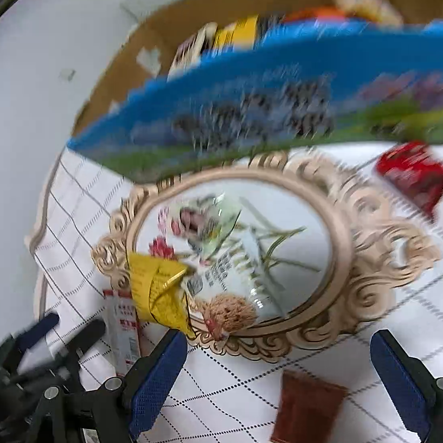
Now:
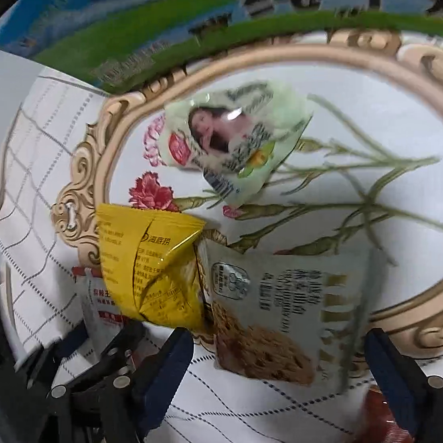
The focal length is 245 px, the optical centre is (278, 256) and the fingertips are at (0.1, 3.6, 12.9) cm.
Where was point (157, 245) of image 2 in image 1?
[163, 277]
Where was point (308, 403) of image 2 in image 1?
[247, 381]
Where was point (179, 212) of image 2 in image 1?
[176, 260]
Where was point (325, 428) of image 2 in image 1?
[261, 404]
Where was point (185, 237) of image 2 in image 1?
[177, 273]
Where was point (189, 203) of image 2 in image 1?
[181, 256]
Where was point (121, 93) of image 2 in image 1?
[143, 183]
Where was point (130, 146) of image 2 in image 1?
[150, 220]
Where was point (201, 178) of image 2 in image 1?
[186, 243]
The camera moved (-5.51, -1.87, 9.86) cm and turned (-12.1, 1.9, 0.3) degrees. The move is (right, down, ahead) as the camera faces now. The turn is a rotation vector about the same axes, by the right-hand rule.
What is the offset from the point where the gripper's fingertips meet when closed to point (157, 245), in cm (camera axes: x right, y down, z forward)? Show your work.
Match in image 1: (163, 277)
Lens distortion: too large to triangulate
Depth by eye: about 11.7 cm
Right of the camera: about -6.3 cm
Down from the camera: about -0.5 cm
Offset = (right, down, depth) - fingertips = (-6.3, -0.5, 11.7) - (0.1, 3.6, 12.9) = (-6.4, -4.1, -1.2) cm
Would the fingertips close on that exact spot? no
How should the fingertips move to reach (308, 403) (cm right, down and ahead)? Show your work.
Match in image 1: (247, 381)
Lens distortion: significant, but it mostly cancels in the depth
Corrected for the turn = (247, 381) rotated by (12.1, -1.9, -0.3) degrees = (242, 322)
Shift in y = 322 - 403 = -81 px
Pixels from centre = 322 - 256 = 66 px
Depth = (focal length * move down - pixels from centre * move ahead) / shift = (245 * (-1.87) - 66 * 9.86) / (-81) = (-458.15 - 650.76) / (-81) = -1108.91 / (-81) = 13.7 cm
Right of the camera: about 1.9 cm
Down from the camera: about 9.5 cm
Offset = (right, down, depth) - fingertips = (1.9, 9.5, 13.7) - (0.1, 3.6, 12.9) = (1.8, 5.9, 0.8) cm
Would the fingertips close on that exact spot? no
